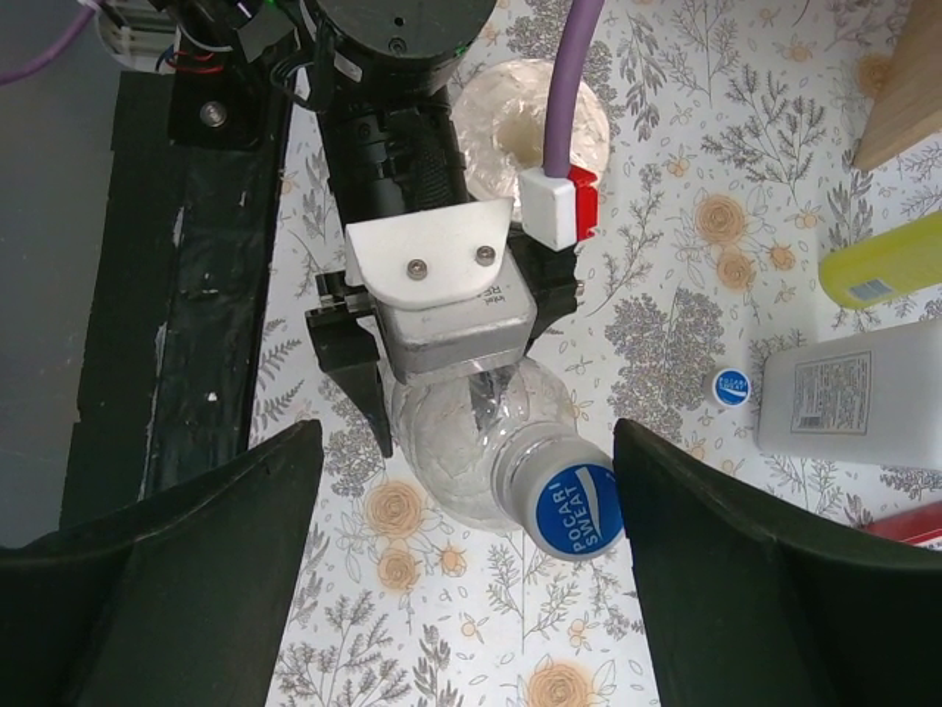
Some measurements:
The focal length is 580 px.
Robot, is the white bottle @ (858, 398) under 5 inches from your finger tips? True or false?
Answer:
false
